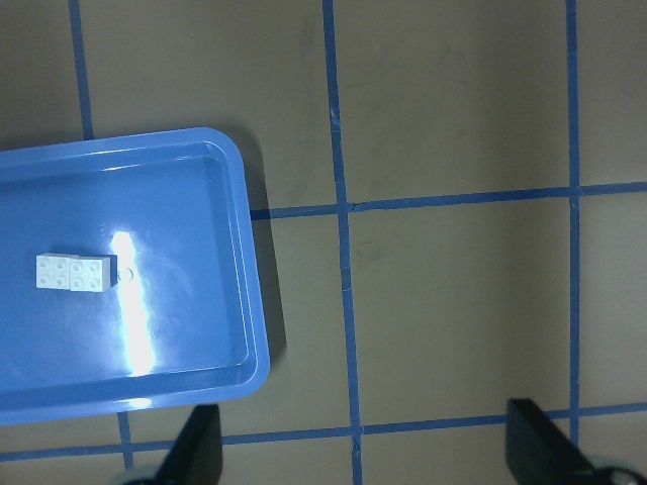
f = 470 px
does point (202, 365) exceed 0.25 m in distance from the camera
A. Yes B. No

A.

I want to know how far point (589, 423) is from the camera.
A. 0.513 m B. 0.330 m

A.

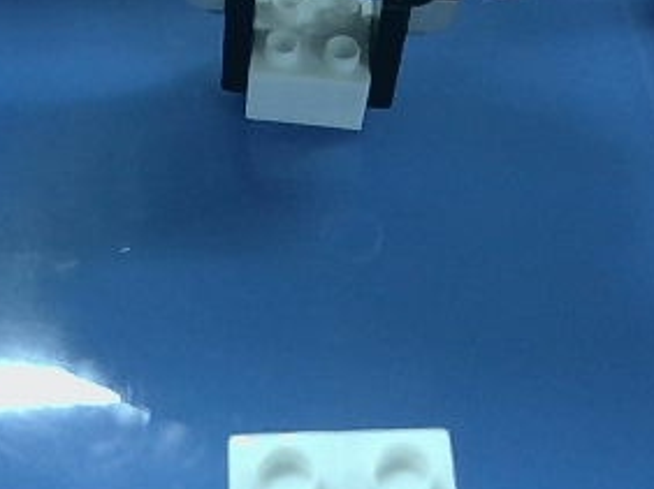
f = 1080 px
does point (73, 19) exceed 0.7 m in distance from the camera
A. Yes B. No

B.

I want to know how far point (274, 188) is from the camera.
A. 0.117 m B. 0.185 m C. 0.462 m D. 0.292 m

D.

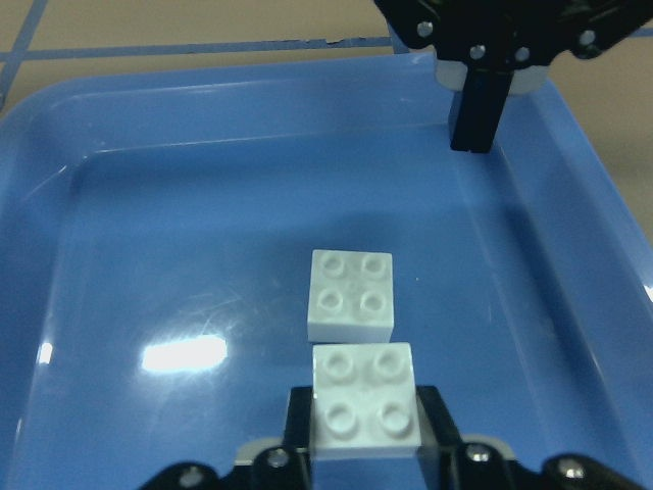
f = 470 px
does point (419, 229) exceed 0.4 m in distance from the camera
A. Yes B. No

B.

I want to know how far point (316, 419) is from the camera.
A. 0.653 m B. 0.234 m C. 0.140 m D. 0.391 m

C.

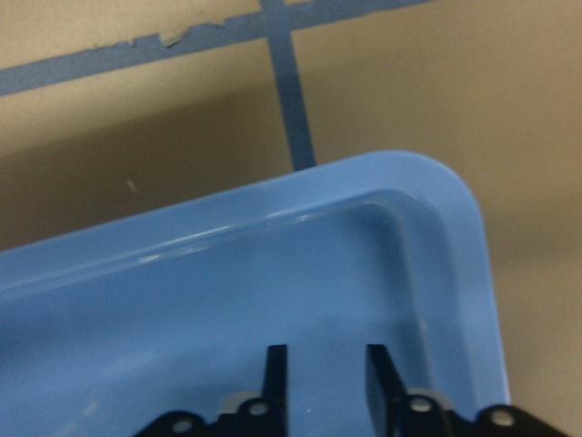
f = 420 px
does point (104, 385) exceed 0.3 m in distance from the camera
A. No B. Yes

A.

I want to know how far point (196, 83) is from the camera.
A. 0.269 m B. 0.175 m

B.

